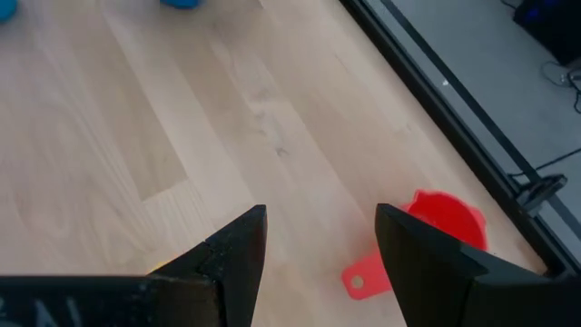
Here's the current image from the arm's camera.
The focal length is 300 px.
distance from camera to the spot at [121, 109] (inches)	12.0
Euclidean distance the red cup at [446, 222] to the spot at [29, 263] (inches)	15.1
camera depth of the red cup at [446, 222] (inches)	11.9
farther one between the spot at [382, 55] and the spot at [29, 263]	spot at [382, 55]
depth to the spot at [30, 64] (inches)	12.0
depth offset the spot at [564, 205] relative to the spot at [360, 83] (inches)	41.9
